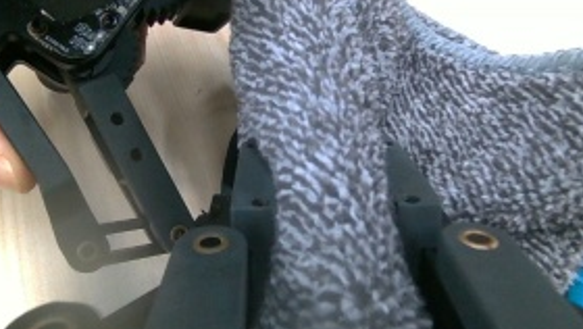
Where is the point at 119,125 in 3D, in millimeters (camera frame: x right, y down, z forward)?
(-43, -10, 113)

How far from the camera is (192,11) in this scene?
0.15m

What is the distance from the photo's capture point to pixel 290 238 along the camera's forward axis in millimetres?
71

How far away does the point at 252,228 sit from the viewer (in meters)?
0.07

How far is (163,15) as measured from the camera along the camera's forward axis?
5.07 inches

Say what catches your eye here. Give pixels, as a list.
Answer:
- grey terry cloth [417,153]

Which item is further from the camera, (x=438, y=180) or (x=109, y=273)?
(x=109, y=273)

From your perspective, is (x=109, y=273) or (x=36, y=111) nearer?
(x=109, y=273)

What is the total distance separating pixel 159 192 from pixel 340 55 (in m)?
0.06

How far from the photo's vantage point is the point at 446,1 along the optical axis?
190mm

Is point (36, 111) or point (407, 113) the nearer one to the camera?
point (407, 113)

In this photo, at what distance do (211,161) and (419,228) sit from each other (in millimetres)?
116

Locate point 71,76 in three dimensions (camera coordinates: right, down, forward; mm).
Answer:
(-55, -22, 110)

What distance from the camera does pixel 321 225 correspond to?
7.1 centimetres

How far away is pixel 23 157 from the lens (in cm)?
10.1

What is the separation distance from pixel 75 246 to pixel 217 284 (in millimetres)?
60

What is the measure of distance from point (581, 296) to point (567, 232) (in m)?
0.02

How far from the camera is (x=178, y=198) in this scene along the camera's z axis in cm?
11.7
